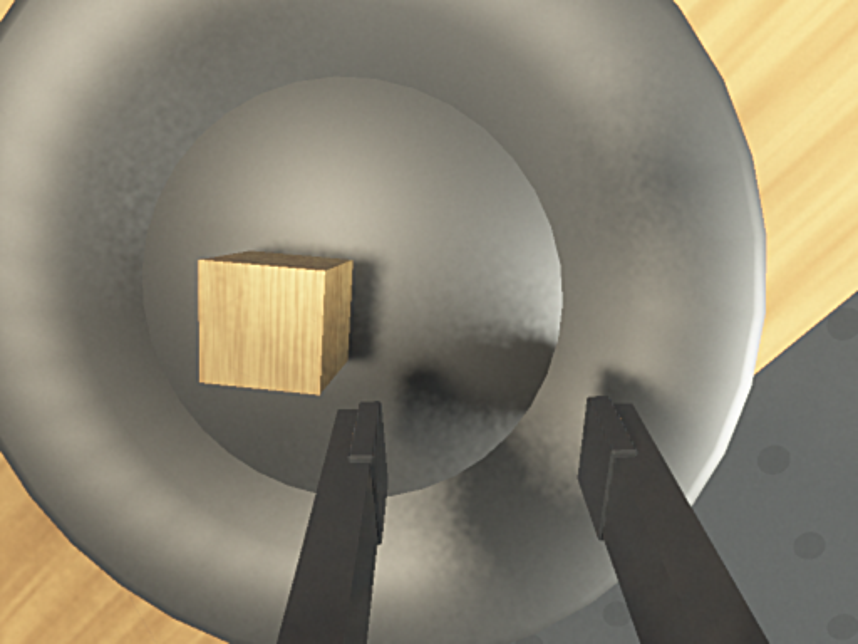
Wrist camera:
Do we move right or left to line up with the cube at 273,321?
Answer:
Left
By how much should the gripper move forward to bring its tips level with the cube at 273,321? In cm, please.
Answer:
0.9cm
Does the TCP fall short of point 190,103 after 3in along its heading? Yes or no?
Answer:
No
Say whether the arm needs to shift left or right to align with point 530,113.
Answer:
Right
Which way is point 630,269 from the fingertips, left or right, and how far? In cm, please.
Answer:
3.9cm to the right
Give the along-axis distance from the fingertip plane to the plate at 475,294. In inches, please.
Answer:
1.4in
